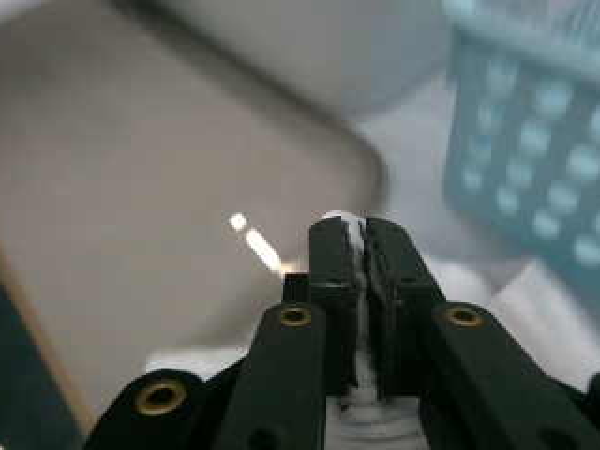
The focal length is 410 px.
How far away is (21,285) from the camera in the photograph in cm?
17.5

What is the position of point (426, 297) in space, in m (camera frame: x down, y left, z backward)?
(0.014, -0.024, -0.077)

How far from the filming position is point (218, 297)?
0.160 m

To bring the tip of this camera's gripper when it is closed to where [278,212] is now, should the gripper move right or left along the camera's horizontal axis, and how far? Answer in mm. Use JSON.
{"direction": "left", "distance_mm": 23}

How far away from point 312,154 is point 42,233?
12.9cm

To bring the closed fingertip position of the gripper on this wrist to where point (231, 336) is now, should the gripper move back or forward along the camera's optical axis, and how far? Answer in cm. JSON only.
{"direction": "forward", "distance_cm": 3.7}

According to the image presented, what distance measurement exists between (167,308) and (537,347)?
0.127 meters

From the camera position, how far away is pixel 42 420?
142 millimetres

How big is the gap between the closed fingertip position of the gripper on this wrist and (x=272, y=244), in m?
0.063

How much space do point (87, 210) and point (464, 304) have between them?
178 mm

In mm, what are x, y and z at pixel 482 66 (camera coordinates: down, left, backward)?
(-45, -52, -113)

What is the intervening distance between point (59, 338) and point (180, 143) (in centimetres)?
10.5

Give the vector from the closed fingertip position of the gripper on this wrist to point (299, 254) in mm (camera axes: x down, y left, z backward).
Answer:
(3, 14, -53)

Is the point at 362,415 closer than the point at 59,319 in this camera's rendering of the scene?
Yes

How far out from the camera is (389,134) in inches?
7.79

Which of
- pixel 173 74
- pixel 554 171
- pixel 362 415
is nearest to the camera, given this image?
pixel 362 415

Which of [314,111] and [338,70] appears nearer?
[338,70]

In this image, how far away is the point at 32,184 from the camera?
0.208 m

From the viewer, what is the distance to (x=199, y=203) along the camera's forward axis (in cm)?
18.7

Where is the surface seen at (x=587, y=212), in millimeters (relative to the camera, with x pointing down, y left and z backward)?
(-4, -86, -117)

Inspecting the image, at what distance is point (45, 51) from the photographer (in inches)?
10.97

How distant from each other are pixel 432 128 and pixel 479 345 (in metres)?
0.155

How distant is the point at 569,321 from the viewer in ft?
0.356

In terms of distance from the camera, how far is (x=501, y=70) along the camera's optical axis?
0.109 meters

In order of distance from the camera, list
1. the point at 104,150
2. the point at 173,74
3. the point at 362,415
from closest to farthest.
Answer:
the point at 362,415
the point at 104,150
the point at 173,74

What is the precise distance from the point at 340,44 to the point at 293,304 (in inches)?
5.13
